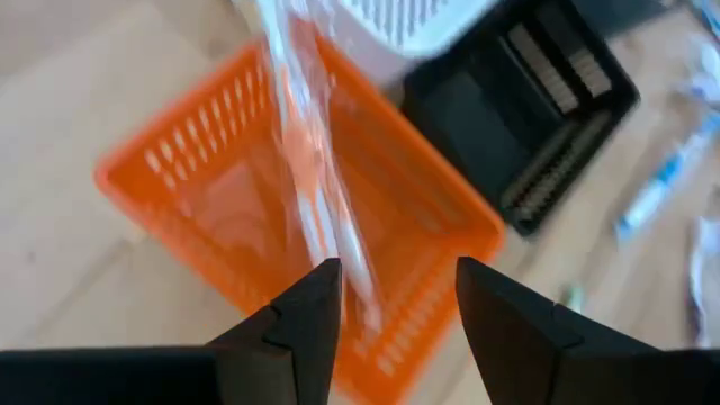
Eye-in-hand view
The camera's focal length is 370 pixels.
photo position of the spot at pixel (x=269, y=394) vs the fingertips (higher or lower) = lower
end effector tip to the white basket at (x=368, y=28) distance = 9.7cm
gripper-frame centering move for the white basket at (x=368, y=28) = 0.8cm to the left; 7.2cm up
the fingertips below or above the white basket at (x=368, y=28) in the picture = below
